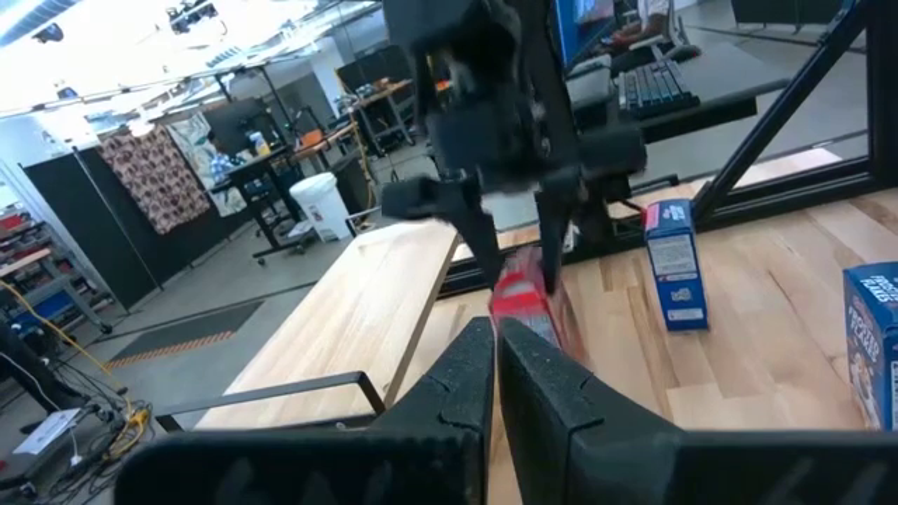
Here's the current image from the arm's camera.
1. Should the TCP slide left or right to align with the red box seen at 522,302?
right
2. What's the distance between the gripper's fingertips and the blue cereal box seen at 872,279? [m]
about 0.312 m
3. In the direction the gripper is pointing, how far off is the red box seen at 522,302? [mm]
about 171 mm
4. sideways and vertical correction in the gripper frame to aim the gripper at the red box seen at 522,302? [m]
0.034 m to the right; 0.073 m down
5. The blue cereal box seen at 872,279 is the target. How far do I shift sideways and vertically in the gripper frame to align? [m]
0.256 m to the right; 0.056 m down
